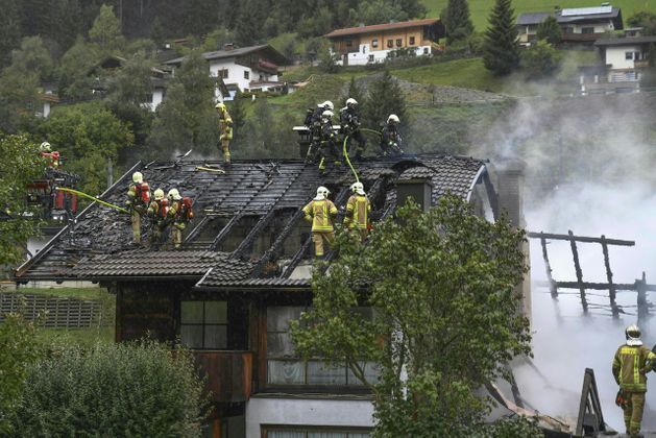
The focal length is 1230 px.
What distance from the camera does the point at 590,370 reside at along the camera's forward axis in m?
21.1

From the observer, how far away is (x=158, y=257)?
2702 cm

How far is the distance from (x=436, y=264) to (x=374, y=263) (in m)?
1.10

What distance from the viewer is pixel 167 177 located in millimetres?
33906

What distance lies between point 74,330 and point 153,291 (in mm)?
22623

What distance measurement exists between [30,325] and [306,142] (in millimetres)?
16868

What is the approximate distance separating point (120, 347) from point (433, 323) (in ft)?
21.7

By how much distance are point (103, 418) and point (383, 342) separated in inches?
206

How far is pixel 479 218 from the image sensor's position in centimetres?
2066

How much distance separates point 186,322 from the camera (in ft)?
88.2

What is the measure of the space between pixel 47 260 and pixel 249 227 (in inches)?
195

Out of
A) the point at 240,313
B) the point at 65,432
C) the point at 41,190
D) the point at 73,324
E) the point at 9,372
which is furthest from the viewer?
the point at 73,324

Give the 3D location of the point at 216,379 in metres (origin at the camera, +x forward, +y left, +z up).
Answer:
(25.59, 2.33, -3.34)

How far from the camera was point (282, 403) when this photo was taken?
25578 mm

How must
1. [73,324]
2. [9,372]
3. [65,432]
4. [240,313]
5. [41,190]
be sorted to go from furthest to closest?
[73,324] → [41,190] → [240,313] → [65,432] → [9,372]

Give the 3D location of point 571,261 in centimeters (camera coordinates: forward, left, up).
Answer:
(5047, -999, -174)

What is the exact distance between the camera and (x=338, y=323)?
1966 centimetres

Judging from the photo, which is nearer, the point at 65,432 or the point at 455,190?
the point at 65,432

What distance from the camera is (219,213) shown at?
3083 cm

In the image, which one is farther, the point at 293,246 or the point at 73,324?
the point at 73,324

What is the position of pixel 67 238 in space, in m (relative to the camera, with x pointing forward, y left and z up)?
(30.44, 6.46, -0.48)

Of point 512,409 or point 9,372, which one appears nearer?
point 9,372

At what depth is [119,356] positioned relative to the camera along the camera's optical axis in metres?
22.2
